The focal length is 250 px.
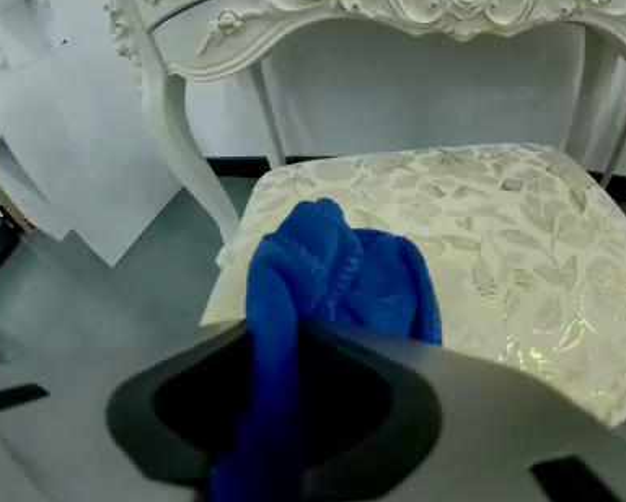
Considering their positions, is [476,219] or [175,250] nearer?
[476,219]

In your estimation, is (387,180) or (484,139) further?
(484,139)

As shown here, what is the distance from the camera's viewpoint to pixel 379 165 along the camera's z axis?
20.5 cm

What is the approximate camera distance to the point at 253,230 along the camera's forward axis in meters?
0.182

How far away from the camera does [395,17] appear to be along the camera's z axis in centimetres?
17.1

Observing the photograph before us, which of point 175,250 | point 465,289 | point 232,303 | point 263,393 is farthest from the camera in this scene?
point 175,250

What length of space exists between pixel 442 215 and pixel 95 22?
44.14 inches

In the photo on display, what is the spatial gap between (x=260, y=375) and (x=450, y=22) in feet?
1.023

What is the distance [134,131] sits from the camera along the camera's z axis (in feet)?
2.371

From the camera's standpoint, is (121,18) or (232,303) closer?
(232,303)

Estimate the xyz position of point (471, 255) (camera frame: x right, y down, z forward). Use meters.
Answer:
(0.092, 0.005, 0.136)

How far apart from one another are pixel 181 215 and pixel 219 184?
53.1 centimetres

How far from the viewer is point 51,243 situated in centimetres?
95.8

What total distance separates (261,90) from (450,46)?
52.4cm

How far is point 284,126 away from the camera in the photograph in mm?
758

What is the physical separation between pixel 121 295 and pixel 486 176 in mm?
995

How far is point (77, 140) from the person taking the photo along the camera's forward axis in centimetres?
52.6

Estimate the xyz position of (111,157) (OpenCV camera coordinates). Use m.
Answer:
(-0.721, -0.309, 0.663)

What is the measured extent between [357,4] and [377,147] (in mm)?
606

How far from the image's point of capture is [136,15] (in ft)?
0.625

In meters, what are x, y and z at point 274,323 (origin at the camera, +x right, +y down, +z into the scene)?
(-0.015, 0.030, 0.101)

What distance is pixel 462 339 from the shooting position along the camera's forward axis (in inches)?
4.39

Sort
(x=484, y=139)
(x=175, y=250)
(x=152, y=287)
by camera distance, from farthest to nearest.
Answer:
1. (x=175, y=250)
2. (x=152, y=287)
3. (x=484, y=139)
